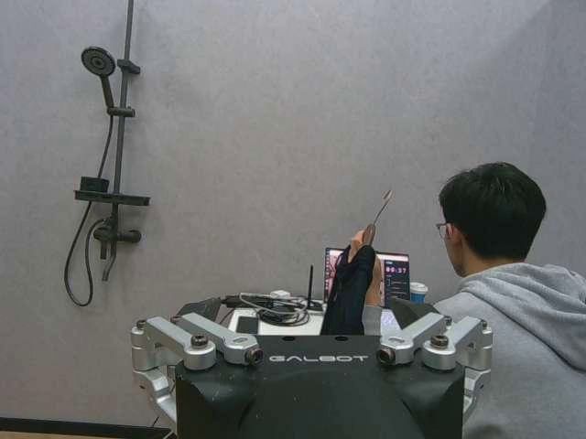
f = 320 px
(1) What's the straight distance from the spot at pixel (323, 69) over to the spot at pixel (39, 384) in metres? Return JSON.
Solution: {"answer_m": 1.96}
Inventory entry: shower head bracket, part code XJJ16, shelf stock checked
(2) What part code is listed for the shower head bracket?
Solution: XJJ16
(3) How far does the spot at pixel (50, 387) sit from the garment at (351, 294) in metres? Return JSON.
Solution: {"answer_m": 1.57}
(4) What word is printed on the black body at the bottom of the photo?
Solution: GALBOT
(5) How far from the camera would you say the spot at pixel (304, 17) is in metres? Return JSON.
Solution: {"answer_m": 1.43}
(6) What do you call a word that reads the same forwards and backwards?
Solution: A palindrome
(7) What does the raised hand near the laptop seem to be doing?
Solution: Holding up a dark, cloth-like item
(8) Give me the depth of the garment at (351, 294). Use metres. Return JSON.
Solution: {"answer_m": 0.73}
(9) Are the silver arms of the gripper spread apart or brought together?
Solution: Spread apart
